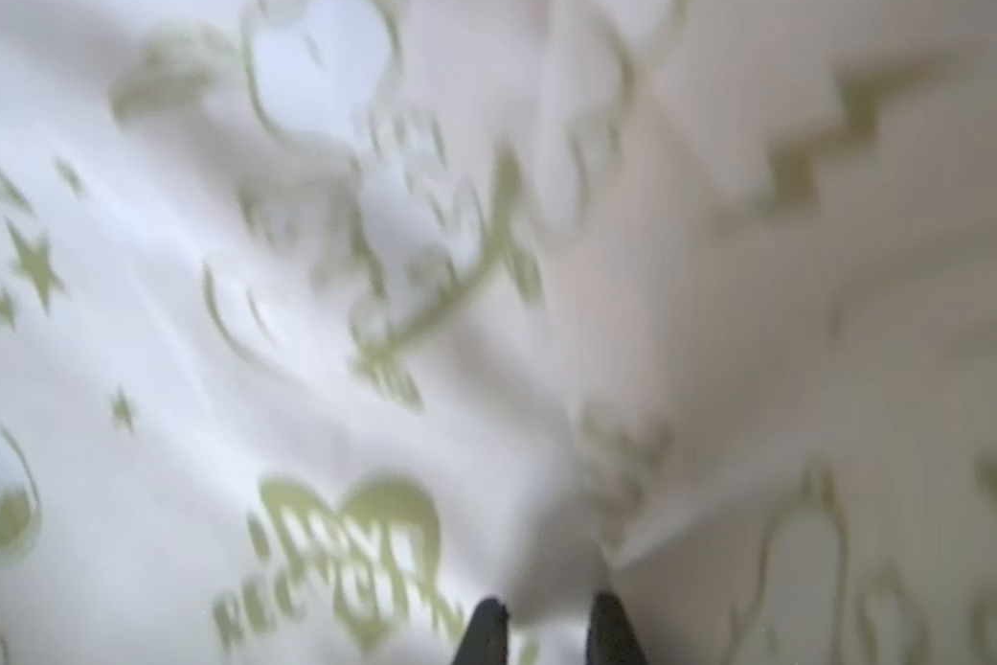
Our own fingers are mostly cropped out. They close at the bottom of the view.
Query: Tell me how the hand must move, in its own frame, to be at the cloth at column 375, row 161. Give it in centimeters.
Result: left: 2.2 / up: 6.2 / forward: 1.8
